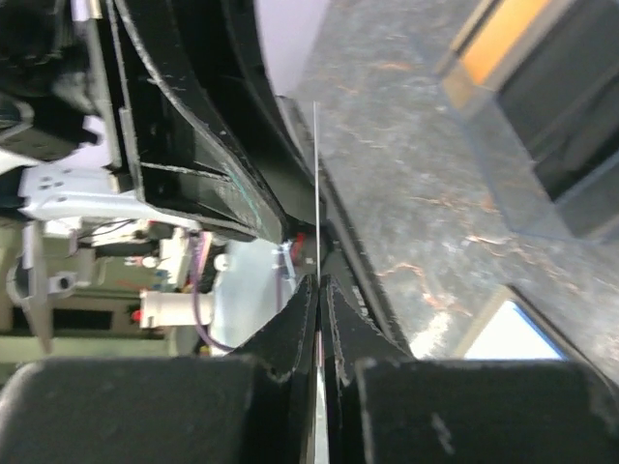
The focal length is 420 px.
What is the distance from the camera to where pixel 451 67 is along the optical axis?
350 millimetres

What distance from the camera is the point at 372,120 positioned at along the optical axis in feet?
1.514

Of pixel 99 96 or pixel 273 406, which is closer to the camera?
pixel 273 406

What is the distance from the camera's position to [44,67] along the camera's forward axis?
22.8 centimetres

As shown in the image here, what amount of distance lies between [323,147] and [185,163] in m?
0.396

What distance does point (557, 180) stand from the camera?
0.248 metres

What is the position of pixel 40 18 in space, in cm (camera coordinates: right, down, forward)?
(-13.6, -10.8, 21.4)

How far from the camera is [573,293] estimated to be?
230mm

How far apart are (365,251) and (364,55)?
0.783 ft

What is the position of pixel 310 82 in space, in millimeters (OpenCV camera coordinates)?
(3, -231, 647)

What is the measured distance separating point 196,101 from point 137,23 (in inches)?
1.32

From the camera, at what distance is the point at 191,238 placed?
54.56 inches

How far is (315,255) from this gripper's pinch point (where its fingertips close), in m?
0.385

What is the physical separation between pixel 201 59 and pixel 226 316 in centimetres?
79.4

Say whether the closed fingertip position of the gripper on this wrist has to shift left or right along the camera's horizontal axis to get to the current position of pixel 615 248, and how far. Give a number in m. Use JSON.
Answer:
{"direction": "right", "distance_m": 0.157}

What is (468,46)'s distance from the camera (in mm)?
333

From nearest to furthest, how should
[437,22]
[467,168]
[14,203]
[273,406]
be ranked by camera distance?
[273,406] < [467,168] < [437,22] < [14,203]

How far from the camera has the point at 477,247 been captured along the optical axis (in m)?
0.299

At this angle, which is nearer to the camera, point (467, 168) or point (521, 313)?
point (521, 313)

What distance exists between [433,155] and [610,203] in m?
0.158

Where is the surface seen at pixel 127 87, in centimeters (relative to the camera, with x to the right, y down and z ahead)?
(-7.9, -6.2, 18.3)

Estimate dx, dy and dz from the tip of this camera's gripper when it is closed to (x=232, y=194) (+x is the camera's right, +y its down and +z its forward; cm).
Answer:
(-3.8, -3.4, 3.6)

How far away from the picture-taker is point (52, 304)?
0.937m

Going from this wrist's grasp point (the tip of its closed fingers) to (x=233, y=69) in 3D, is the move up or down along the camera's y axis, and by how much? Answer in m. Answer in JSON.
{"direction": "up", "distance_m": 0.086}

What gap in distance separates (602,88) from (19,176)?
1.860ft

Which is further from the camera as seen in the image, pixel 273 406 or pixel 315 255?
pixel 315 255

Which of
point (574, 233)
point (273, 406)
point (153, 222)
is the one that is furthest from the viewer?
point (153, 222)
